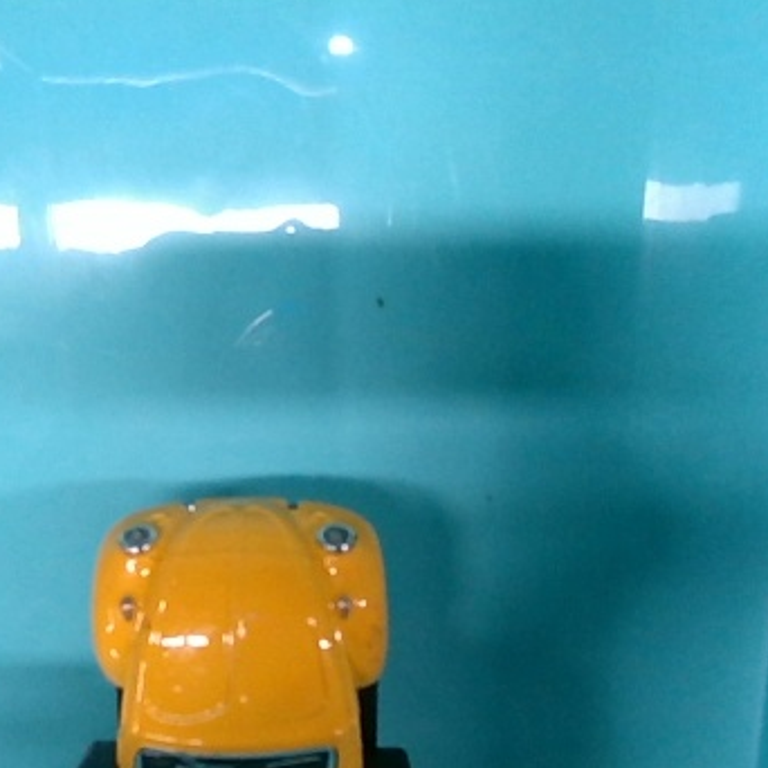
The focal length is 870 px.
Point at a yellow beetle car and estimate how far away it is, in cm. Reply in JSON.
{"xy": [241, 609], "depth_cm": 13.5}
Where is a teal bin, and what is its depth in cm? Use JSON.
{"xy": [591, 268], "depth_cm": 16.9}
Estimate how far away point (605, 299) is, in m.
0.171
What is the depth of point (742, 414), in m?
0.177
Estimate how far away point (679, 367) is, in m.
0.174
